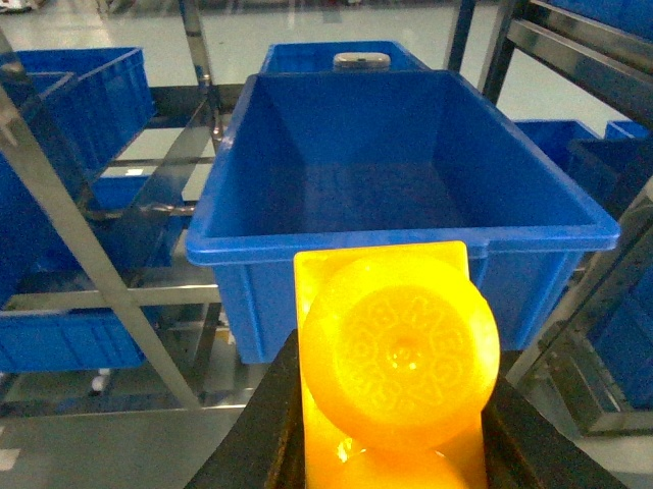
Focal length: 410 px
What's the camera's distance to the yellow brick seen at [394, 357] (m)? 0.064 metres
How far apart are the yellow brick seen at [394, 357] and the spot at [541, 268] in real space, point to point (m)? 0.342 metres
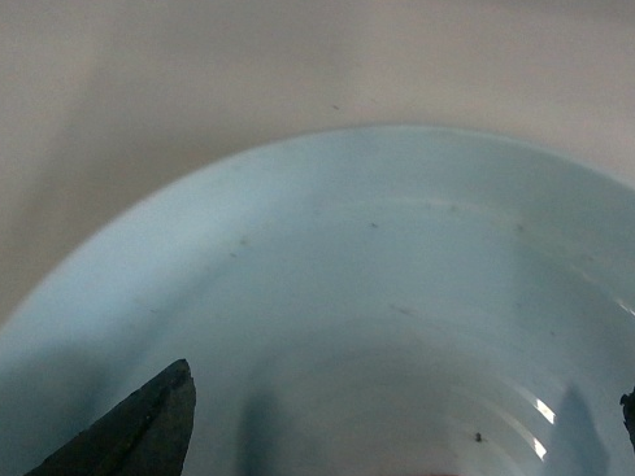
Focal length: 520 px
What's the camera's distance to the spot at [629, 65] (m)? 0.148 metres
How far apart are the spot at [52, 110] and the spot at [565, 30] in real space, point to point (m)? 0.153 metres
